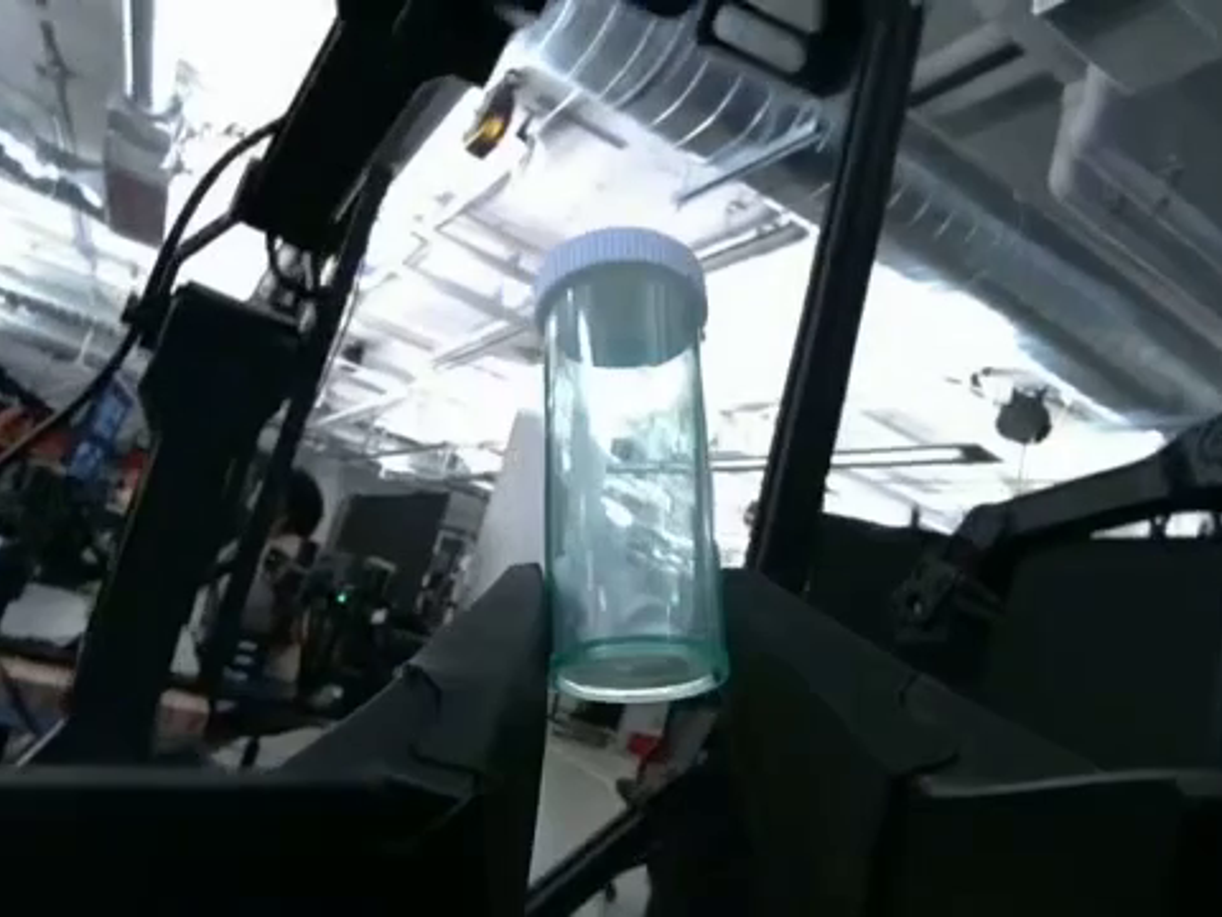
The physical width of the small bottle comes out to 2.1 centimetres.
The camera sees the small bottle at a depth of 10.4 centimetres.
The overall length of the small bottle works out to 6.3 centimetres.
